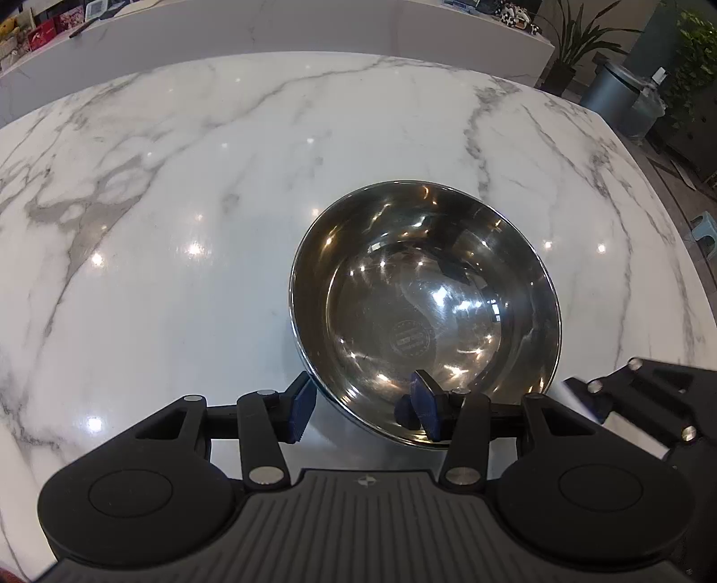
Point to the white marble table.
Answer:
(179, 224)

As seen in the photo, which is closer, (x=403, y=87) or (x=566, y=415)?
(x=566, y=415)

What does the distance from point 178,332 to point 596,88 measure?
6.403 feet

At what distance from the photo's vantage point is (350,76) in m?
0.328

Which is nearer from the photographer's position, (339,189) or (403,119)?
(339,189)

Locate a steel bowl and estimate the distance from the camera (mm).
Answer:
(426, 310), 169 mm

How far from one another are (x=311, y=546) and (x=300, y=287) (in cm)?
10.8

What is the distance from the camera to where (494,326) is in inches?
6.56

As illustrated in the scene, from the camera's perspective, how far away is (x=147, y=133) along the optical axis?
0.246 metres

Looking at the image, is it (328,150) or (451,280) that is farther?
(328,150)

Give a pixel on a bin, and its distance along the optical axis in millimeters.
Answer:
(614, 90), 1055 millimeters

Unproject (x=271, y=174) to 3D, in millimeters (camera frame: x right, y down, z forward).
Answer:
(-73, -98, 242)

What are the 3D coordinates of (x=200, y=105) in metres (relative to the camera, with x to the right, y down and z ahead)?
(-0.169, -0.199, 0.271)

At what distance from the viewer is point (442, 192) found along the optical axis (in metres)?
0.162

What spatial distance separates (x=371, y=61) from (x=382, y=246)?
0.337 metres

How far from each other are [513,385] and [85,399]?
25.0 cm

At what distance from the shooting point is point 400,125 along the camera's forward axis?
0.297 meters

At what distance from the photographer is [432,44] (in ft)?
3.463

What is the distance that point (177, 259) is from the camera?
0.653ft

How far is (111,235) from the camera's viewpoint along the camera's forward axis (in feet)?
0.646
